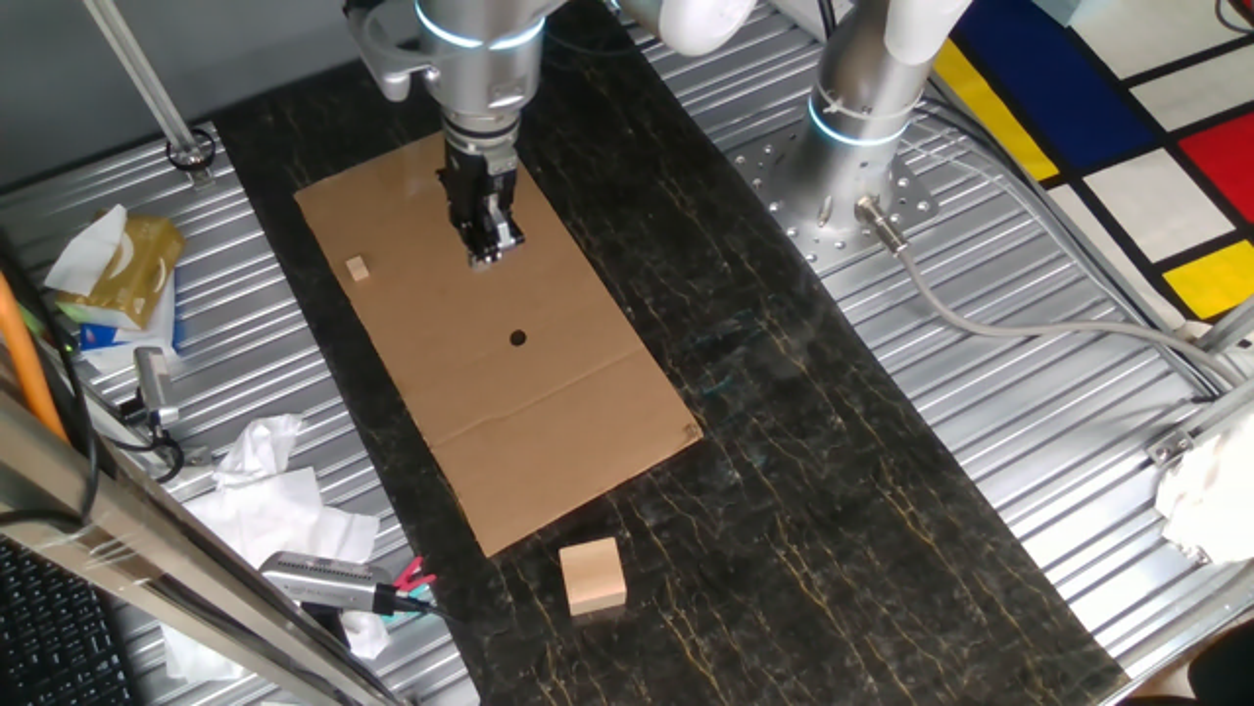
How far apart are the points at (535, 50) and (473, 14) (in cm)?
8.0
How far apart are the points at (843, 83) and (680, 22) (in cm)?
42.4
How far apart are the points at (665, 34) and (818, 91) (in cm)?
45.3
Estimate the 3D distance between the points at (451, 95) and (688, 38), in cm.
19.9
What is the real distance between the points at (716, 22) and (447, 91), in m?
0.22
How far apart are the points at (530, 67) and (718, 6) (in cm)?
16.5
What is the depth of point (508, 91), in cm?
73.0
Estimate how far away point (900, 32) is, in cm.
91.6
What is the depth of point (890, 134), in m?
1.07
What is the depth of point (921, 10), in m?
0.89
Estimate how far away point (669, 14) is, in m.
0.65
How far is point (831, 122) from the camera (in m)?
1.07
